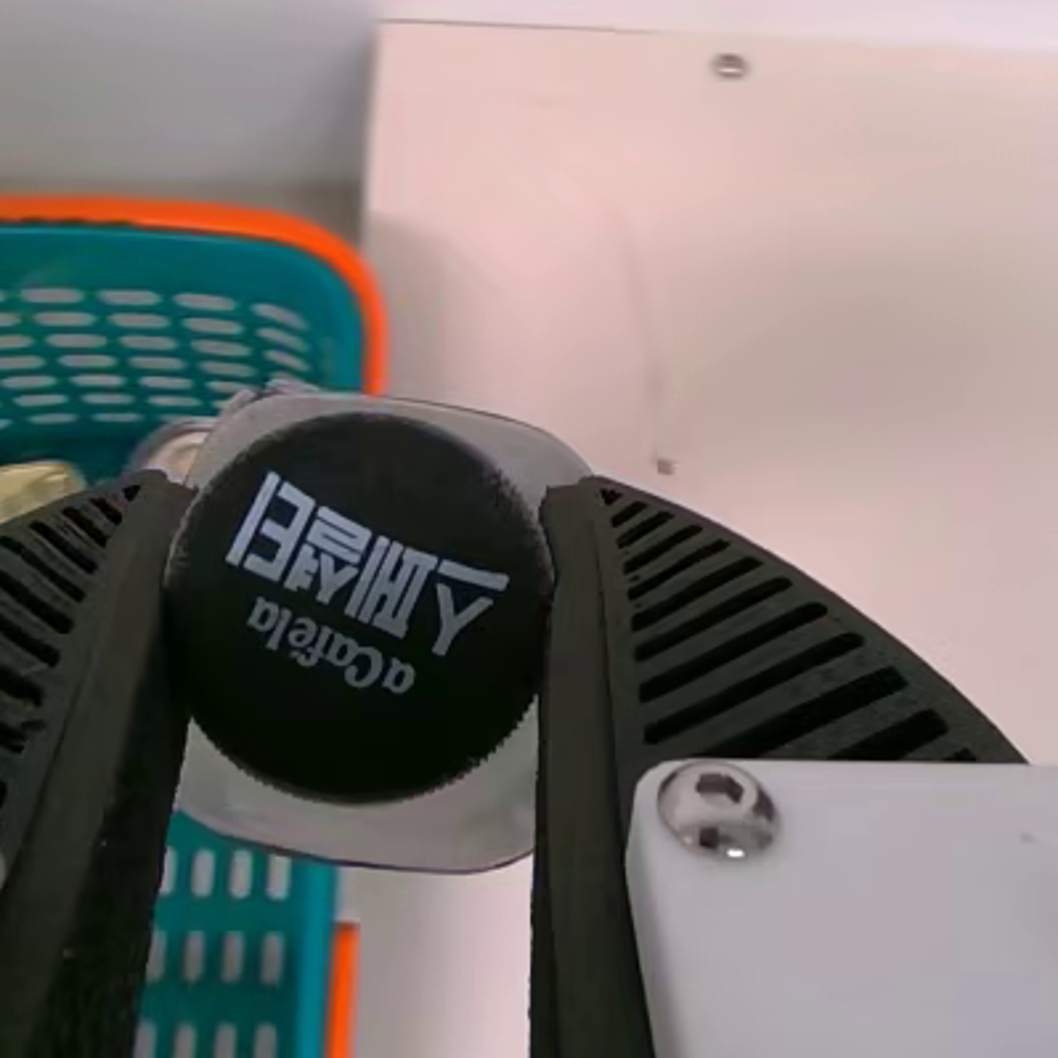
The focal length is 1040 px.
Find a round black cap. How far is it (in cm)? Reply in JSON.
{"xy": [359, 574], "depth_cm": 10.3}
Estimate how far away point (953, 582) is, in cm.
40.8
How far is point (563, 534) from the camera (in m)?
0.11
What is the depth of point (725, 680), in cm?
8.7
